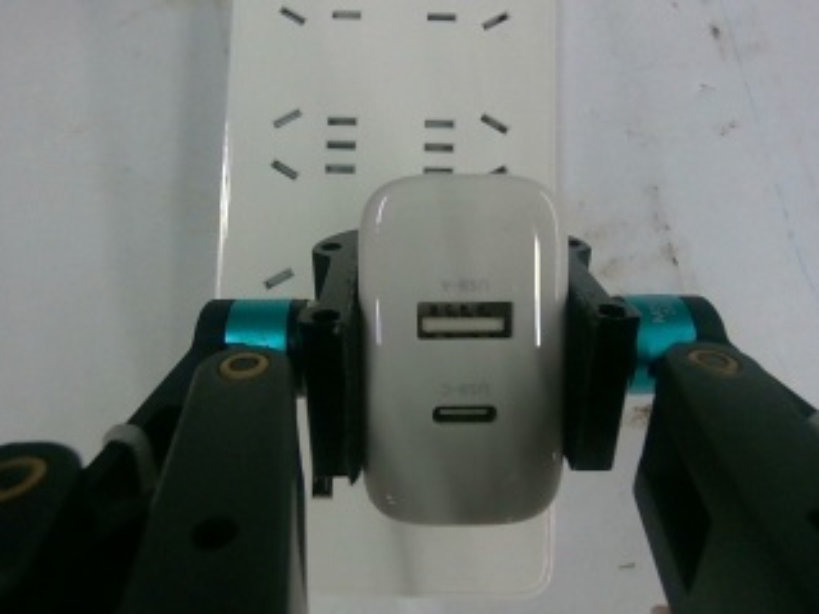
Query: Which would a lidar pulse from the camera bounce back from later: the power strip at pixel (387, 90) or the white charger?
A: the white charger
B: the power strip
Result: B
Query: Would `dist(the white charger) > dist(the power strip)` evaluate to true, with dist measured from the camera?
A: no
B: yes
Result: A
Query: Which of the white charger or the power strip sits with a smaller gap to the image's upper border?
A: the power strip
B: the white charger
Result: A
